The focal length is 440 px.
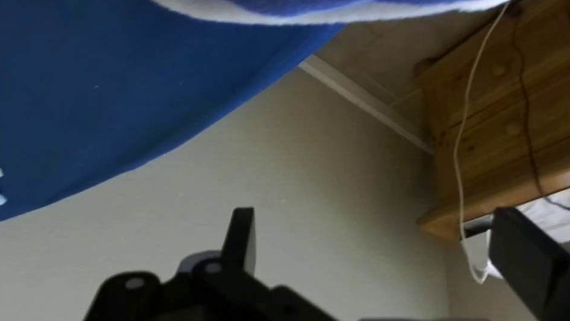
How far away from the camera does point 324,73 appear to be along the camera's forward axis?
162.2 centimetres

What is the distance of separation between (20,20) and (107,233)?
2.117 feet

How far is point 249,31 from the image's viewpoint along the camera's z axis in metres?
0.358

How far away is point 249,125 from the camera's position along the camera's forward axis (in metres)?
1.314

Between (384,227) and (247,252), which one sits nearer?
(247,252)

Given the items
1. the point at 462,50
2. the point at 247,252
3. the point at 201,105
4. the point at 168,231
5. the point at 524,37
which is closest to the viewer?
the point at 247,252

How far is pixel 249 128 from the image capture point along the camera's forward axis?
1.310 m

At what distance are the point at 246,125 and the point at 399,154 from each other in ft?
2.277

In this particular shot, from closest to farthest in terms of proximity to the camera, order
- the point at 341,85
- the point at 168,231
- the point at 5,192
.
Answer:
the point at 5,192 → the point at 168,231 → the point at 341,85

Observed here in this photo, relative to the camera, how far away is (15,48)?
1.322 feet

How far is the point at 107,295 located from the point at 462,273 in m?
1.625

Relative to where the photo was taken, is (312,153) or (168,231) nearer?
(168,231)

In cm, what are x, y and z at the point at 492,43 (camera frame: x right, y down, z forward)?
(63.2, -35.6, 133.3)

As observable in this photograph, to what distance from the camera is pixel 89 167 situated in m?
0.565

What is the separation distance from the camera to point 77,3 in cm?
35.5

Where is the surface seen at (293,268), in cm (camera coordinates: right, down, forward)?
(2.4, 30.0, 121.6)

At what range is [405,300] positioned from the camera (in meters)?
1.424

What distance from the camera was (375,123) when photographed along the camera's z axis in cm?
170.5

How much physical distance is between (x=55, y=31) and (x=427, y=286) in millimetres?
1432

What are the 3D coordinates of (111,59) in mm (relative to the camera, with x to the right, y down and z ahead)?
(-157, -91, 403)

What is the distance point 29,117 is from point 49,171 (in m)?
0.117

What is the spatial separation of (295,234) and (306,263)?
0.088m

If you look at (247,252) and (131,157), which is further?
(131,157)
